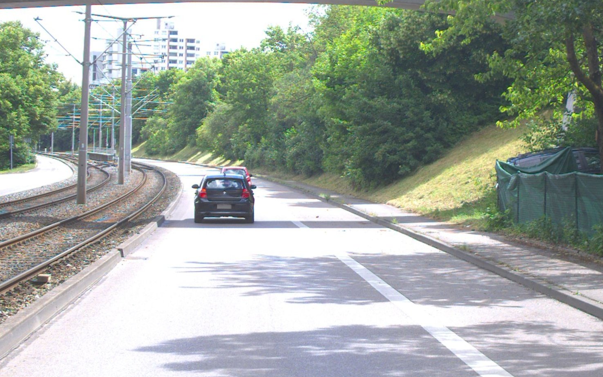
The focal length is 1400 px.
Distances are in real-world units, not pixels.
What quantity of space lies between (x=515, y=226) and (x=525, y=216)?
33.4 inches

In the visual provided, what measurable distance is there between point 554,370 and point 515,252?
48.0ft

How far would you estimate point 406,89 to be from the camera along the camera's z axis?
5874 cm

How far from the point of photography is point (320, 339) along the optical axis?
13.4 m

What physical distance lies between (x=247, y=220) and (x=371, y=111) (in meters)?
19.9

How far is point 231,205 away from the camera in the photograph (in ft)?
128

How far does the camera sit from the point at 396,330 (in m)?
14.2

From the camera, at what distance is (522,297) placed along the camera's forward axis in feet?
59.2

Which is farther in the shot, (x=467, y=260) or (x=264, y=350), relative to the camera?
(x=467, y=260)

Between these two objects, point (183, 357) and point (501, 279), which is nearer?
point (183, 357)

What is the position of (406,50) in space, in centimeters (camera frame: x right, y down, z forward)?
(440, -575, 5899)

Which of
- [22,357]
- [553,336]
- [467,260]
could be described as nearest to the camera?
[22,357]

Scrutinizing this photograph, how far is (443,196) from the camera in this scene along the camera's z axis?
5028 cm

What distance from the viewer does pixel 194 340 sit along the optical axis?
43.2ft

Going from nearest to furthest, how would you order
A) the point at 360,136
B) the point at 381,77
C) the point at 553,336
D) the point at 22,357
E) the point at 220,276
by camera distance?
the point at 22,357 → the point at 553,336 → the point at 220,276 → the point at 381,77 → the point at 360,136

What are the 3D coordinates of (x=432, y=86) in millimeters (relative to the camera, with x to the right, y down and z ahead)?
(5539, -4278, 59114)

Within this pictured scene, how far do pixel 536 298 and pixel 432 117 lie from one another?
4038cm

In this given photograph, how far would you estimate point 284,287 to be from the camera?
62.6 ft

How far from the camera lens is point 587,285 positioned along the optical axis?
18.8 m

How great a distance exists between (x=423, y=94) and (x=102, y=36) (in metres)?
13.6

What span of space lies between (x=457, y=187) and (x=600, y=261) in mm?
28121

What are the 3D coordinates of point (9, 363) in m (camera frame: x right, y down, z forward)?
(-2.38, 1.41, 11.40)

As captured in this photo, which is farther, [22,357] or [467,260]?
[467,260]
